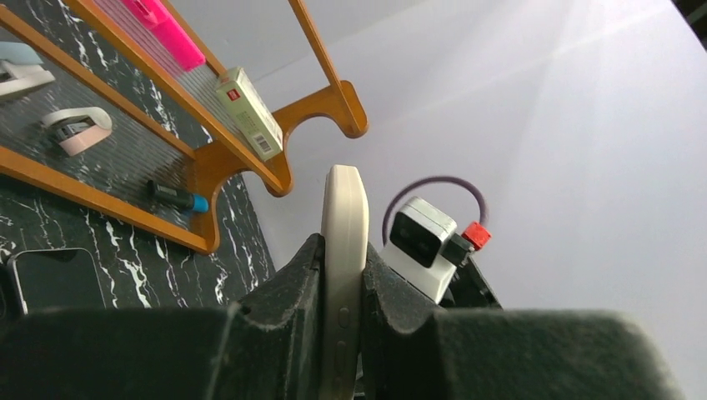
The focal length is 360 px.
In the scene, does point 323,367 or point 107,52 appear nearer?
point 323,367

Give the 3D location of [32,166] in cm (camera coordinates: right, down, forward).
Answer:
(-27.6, -3.3, 31.2)

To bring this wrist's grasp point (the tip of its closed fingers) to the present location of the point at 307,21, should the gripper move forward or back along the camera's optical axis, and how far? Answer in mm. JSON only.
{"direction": "forward", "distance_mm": 201}

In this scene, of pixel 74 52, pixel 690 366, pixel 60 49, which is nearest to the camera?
pixel 60 49

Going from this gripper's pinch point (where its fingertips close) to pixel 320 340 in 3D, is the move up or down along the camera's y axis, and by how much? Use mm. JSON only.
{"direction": "down", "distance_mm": 21}

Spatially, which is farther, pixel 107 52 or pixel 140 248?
pixel 107 52

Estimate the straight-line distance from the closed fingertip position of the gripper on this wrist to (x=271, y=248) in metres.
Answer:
0.686

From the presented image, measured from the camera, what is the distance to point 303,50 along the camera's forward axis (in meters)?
0.832

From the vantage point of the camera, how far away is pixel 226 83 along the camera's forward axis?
420mm

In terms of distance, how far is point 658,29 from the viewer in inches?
28.23

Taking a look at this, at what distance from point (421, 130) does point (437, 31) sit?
0.750 feet

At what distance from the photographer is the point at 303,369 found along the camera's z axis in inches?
2.72

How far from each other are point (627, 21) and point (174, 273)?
96.0 centimetres

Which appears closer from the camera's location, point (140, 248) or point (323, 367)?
point (323, 367)

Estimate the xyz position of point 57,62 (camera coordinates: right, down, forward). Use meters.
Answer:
(-0.315, -0.154, 0.387)

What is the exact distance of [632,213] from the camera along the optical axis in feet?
2.288

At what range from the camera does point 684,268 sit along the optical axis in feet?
2.219

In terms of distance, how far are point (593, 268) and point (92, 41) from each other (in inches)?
36.87

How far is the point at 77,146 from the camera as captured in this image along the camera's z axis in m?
0.352

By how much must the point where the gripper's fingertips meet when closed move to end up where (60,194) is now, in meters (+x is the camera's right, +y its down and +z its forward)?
(-0.267, -0.026, 0.185)

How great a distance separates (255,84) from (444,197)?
1.722 ft

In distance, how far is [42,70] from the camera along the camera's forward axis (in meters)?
0.333

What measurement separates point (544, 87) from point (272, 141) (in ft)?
1.973

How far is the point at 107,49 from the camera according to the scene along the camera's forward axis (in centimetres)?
52.2

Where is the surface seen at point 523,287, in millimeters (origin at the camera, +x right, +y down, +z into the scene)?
(356, 169, 725)

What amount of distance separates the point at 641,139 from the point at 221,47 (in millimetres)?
857

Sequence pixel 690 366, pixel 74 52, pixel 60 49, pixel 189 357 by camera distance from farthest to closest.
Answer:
pixel 690 366, pixel 74 52, pixel 60 49, pixel 189 357
